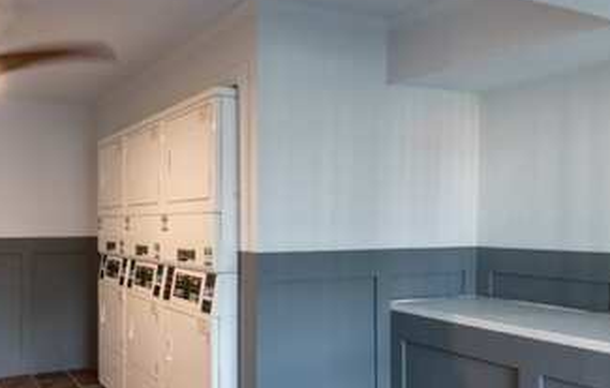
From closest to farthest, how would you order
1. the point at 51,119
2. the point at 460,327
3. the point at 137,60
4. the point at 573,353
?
the point at 573,353, the point at 460,327, the point at 137,60, the point at 51,119

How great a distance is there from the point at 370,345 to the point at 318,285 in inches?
18.3

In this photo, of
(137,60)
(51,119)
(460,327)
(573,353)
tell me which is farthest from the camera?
(51,119)

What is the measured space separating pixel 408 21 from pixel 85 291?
344 centimetres

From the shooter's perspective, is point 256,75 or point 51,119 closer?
point 256,75

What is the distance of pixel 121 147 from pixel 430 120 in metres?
1.98

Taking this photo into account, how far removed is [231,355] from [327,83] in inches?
55.7

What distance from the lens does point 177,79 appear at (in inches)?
137

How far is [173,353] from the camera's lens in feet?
10.3

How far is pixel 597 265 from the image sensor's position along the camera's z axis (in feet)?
10.1

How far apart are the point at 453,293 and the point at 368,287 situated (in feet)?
2.12

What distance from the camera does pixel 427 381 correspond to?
2.98 m

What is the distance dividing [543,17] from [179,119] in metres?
1.71

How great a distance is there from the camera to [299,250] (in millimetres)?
2838

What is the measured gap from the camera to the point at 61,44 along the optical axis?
129 inches

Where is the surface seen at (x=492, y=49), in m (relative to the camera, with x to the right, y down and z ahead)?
(0.79, -0.62, 2.83)

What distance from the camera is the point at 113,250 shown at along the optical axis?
4.09m

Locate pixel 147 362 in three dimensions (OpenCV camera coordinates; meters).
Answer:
(-0.98, 1.05, 3.48)

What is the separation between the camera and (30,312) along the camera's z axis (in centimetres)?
462

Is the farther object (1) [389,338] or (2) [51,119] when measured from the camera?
(2) [51,119]

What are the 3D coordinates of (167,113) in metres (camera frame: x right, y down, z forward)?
(-0.77, -0.45, 3.21)

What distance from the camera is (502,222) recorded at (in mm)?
3491
